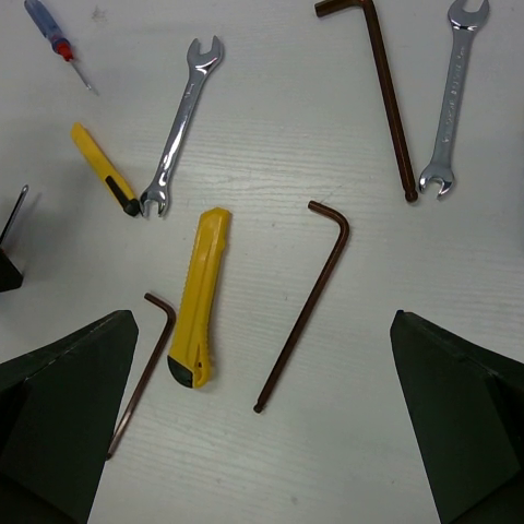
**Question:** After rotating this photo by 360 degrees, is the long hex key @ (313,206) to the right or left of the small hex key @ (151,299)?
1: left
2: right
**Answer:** 2

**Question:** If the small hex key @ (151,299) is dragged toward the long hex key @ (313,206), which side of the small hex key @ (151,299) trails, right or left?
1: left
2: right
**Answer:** 1

